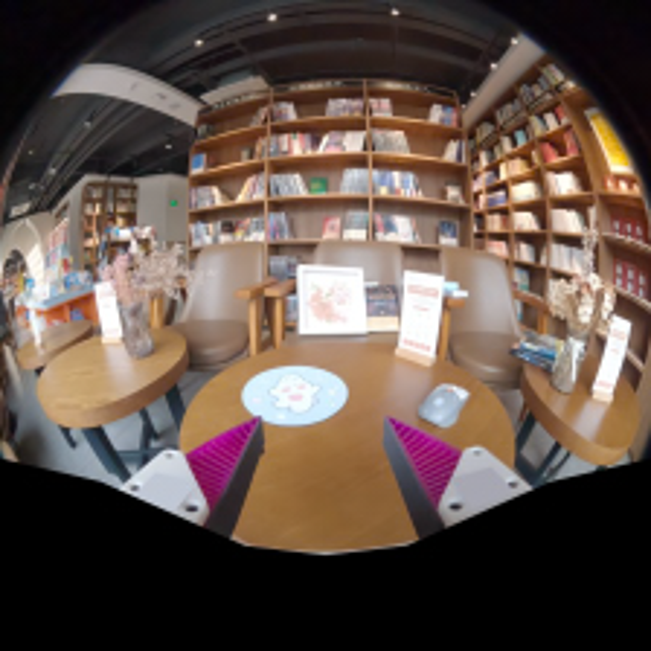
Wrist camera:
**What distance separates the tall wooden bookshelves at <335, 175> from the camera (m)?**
Estimated at 2.054m.

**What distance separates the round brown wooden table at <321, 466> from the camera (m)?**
Estimated at 0.300m.

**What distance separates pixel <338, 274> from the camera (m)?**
Estimated at 1.086m.

